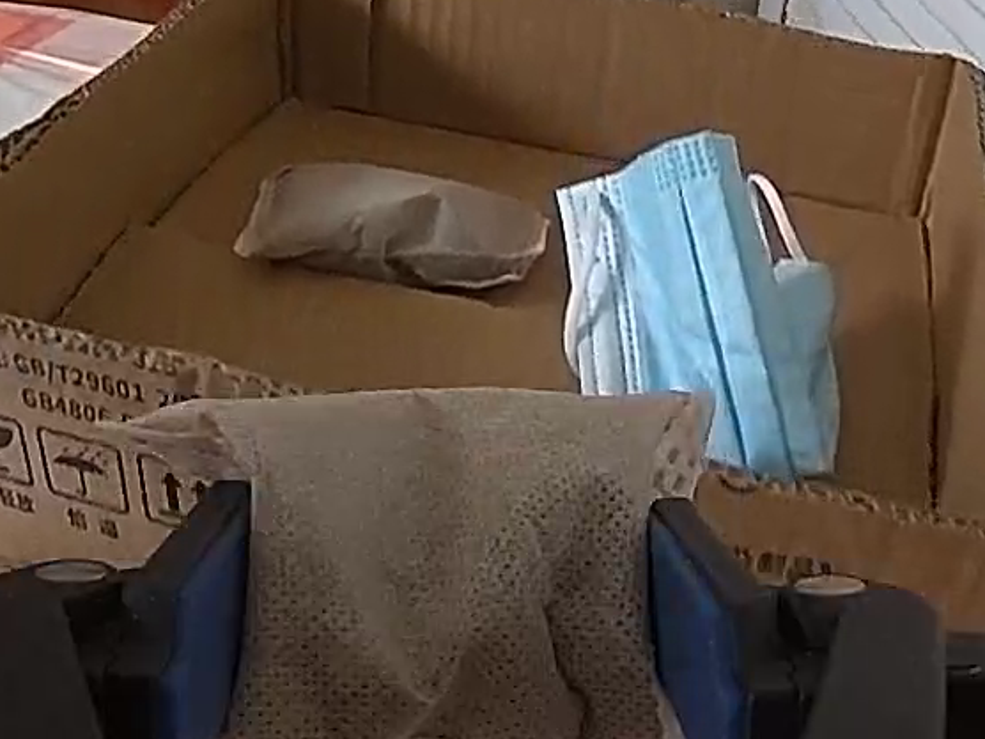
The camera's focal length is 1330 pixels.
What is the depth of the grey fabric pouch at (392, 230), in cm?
40.3
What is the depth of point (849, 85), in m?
0.443
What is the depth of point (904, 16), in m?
0.838
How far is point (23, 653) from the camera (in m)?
0.084
